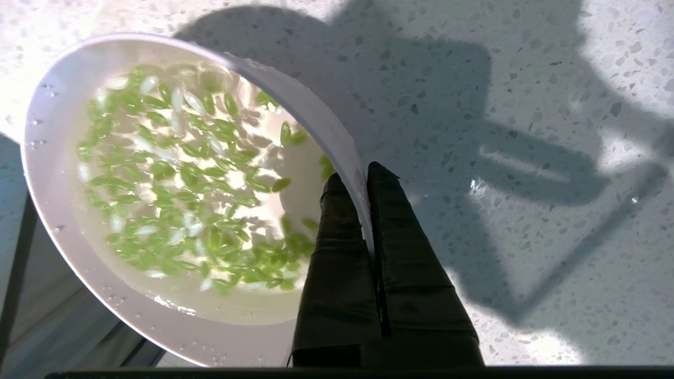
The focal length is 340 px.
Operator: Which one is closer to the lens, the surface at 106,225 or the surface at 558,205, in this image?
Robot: surface at 558,205
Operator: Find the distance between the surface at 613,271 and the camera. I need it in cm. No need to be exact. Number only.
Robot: 13
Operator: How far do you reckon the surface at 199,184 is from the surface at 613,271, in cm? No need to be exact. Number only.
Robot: 17
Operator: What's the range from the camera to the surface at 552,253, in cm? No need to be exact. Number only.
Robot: 14
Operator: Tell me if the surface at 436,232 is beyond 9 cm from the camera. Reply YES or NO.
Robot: YES
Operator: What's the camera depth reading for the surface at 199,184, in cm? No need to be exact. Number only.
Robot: 14
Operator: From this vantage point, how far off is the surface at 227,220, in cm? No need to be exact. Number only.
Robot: 14
